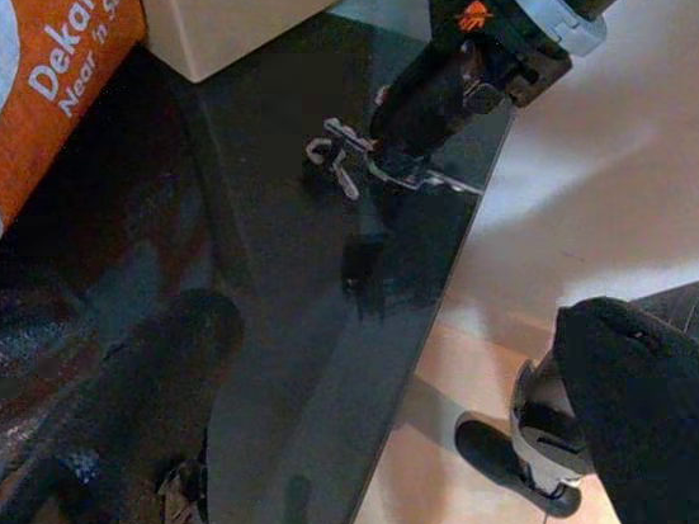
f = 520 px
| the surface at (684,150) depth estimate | 0.470 m |
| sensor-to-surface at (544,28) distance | 0.182 m |
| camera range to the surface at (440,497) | 0.700 m |
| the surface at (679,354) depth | 0.075 m |
